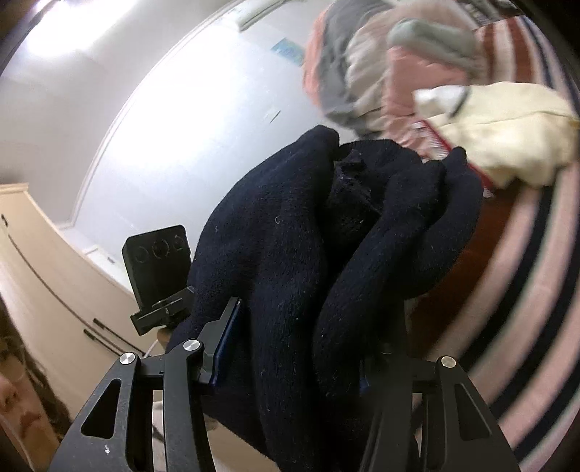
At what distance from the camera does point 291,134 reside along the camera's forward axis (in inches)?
79.98

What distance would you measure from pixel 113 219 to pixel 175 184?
0.857 metres

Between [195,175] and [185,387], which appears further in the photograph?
[195,175]

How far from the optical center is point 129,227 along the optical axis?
1.961 m

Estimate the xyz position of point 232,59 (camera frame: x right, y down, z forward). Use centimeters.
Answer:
(-56.8, -207.0, 175.9)

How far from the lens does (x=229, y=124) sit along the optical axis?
192.8 centimetres

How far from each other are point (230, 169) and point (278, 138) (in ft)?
1.853

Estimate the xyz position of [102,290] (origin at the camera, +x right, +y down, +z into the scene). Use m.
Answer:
(-1.204, 0.287, 1.087)

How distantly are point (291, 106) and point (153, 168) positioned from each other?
1556 mm

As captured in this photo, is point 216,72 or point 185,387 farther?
point 216,72

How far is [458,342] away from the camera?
177 millimetres

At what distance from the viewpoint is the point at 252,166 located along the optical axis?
204.7cm

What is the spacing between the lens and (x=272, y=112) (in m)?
1.959

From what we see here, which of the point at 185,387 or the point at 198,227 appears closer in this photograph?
the point at 185,387

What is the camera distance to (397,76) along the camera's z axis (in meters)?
0.300

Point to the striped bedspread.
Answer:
[525,291]

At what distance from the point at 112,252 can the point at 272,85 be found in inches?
99.09

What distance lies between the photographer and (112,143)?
5.637 ft
